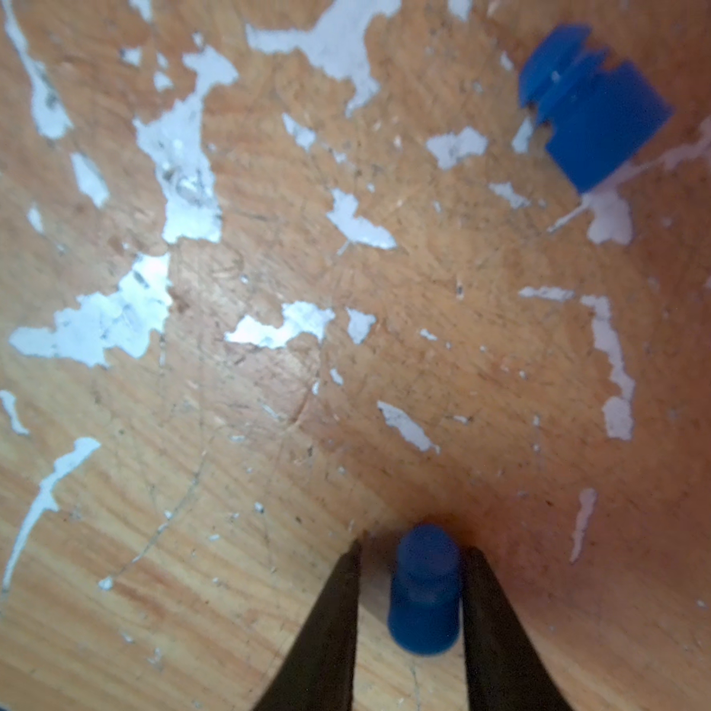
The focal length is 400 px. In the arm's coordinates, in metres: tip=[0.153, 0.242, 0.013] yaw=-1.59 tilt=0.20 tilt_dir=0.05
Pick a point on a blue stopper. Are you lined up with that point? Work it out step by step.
Blue stopper: at (426, 579)
Spot straight below the gripper: (414, 573)
Gap right in the picture ≈ 0.002 m
Gap up in the picture ≈ 0.007 m
Picture right, in the arm's axes = (cos(yaw), sin(yaw)) = (cos(-1.59), sin(-1.59)) = (-0.019, -1.000)
Picture up, in the arm's axes = (-sin(yaw), cos(yaw)) = (1.000, -0.019)
Move = gap right × picture right + gap up × picture up = 0.002 × (-0.019, -1.000) + 0.007 × (1.000, -0.019) = (0.007, -0.002) m
Goal = tip + move = (0.153, 0.242) + (0.007, -0.002) = (0.160, 0.240) m
Distance to move = √(0.007² + (-0.002)²) = 0.007 m
Lined up (within 0.02 m)? 0.007 < 0.02, so yes
